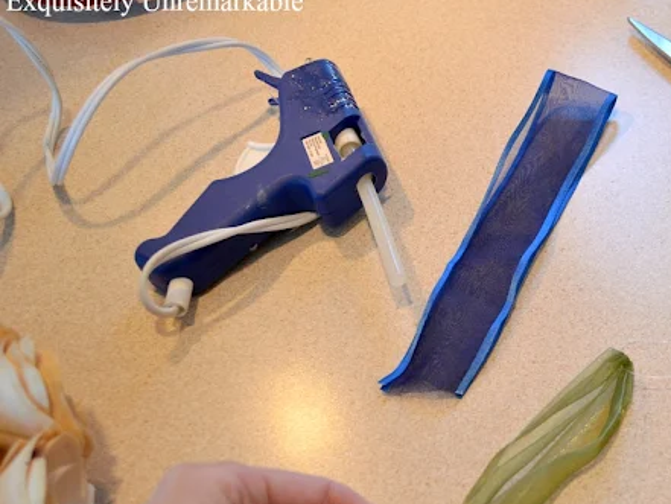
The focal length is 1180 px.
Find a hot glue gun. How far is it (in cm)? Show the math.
Position in the image: (279, 191)
Edges: (145, 300), (364, 121)
Size in pixels = sqrt((364 - 145)^2 + (300 - 121)^2) = 283 px
Physical size ≈ 14.8 cm
Distance from the camera = focal length * physical size / size in pixels = 1180 * 14.8 / 283 = 61.7 cm
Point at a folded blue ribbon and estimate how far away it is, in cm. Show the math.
Position in the image: (504, 235)
Edges: (425, 384), (586, 82)
Size in pixels = sqrt((586 - 425)^2 + (384 - 82)^2) = 342 px
Physical size ≈ 17.9 cm
Distance from the camera = focal length * physical size / size in pixels = 1180 * 17.9 / 342 = 61.8 cm
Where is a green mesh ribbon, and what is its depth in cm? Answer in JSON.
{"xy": [527, 478], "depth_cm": 53.3}
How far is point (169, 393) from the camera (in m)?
0.58
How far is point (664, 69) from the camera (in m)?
0.68
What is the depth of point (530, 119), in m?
0.66
